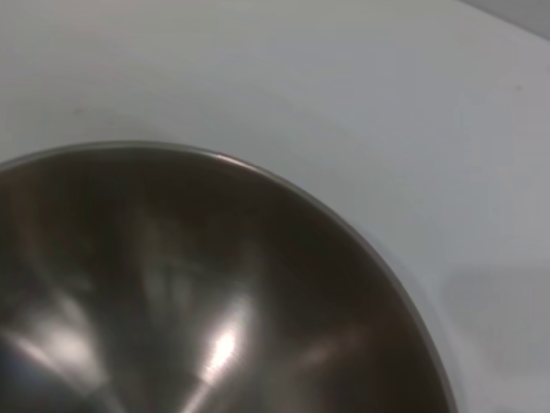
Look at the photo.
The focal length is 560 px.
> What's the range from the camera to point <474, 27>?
35.3 cm or so.
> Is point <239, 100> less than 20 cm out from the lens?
No
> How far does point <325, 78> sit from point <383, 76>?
Around 3.5 cm.
